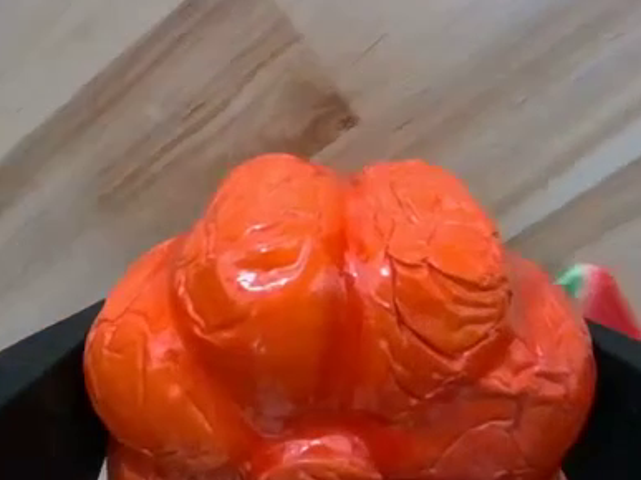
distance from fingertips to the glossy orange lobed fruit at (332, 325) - 48 mm
